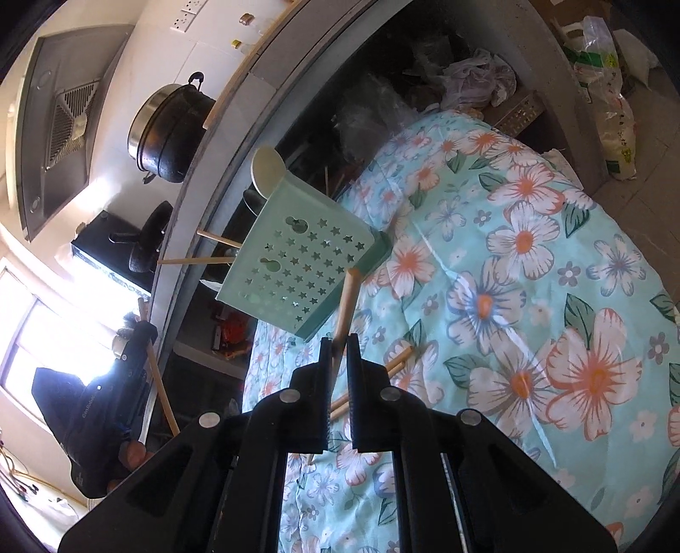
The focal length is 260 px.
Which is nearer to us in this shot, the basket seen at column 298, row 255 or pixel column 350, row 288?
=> Pixel column 350, row 288
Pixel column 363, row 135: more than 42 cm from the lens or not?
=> Yes
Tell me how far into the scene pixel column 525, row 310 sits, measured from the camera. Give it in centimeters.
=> 13.6 cm
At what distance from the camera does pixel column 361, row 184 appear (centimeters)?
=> 44.4 cm
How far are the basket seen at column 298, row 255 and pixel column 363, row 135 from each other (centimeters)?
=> 40.6 cm
